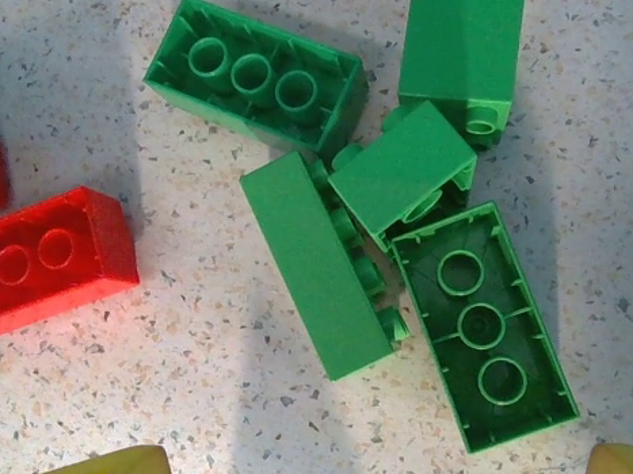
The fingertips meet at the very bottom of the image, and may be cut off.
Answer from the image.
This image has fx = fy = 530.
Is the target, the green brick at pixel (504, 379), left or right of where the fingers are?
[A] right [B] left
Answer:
A
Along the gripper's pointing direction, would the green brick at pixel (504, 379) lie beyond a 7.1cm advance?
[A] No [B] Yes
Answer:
A
